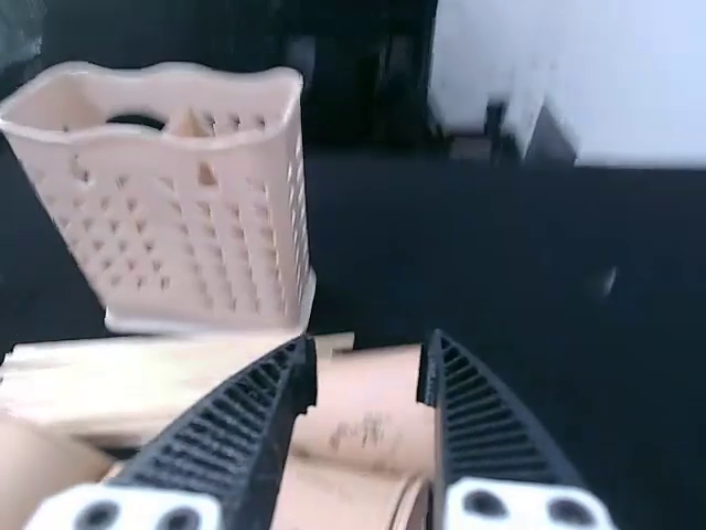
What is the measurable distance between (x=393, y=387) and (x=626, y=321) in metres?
0.176

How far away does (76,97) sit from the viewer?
28.3cm

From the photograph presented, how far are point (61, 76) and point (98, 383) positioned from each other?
0.568ft

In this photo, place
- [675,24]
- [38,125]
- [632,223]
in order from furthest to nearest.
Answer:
1. [675,24]
2. [632,223]
3. [38,125]

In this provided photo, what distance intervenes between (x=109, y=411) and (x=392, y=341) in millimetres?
171

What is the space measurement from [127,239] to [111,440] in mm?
113

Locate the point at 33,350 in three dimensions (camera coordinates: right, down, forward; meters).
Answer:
(-0.196, 0.058, 0.314)

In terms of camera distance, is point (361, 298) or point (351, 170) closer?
point (361, 298)

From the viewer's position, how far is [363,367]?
10.71 inches

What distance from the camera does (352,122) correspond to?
0.988 metres

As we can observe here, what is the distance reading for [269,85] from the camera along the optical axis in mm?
272

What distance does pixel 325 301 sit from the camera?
0.346 meters

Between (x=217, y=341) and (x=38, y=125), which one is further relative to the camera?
(x=217, y=341)

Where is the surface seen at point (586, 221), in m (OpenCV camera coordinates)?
(0.186, -0.029, 0.393)

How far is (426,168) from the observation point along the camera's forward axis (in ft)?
1.456

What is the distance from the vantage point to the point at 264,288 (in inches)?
12.16

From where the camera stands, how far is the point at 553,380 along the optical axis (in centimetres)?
30.3

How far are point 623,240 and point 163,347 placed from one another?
337mm

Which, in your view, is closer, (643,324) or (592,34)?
(643,324)

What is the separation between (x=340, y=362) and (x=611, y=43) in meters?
0.770

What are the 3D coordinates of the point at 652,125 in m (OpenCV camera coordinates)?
(0.433, -0.188, 0.714)

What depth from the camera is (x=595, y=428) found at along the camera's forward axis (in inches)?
11.11

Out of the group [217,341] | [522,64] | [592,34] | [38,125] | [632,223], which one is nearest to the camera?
[38,125]
